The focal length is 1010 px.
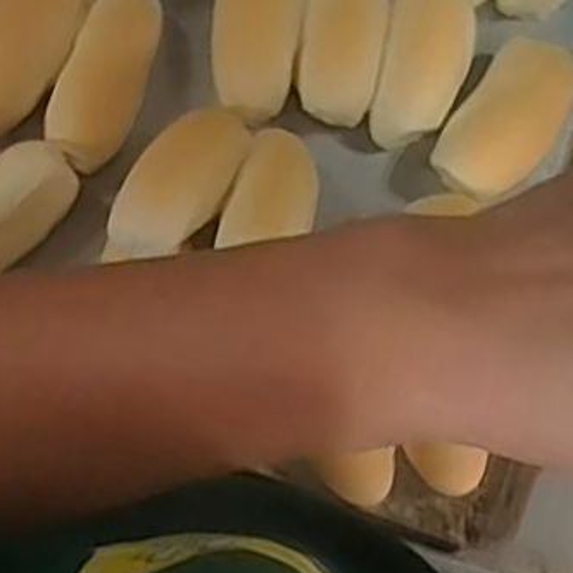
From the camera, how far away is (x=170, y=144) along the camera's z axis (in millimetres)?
433

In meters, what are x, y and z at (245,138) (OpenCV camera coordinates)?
(-0.018, -0.065, 0.445)

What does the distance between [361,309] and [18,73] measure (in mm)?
278

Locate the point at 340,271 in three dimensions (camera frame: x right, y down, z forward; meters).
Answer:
(0.012, -0.003, 0.232)

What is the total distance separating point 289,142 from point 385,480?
15.4 centimetres

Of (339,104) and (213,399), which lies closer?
(213,399)

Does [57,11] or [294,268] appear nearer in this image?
[294,268]

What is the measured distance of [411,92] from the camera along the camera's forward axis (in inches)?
18.04

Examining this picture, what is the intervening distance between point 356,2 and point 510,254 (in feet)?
0.86

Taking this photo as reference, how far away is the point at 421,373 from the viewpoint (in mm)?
217

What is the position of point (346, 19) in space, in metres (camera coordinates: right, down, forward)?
(0.027, -0.121, 0.454)

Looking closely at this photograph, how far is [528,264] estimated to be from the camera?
0.718ft

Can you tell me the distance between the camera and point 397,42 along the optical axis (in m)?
0.45

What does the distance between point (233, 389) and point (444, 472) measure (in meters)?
0.23

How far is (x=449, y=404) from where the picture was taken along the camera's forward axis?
21.8cm

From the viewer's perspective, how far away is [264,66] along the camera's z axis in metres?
0.46

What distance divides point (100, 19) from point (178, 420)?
0.879 ft

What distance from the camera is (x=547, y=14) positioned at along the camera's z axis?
0.48 m

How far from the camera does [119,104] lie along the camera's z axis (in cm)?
45.8

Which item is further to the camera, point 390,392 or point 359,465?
point 359,465

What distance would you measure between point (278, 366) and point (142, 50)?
268 mm
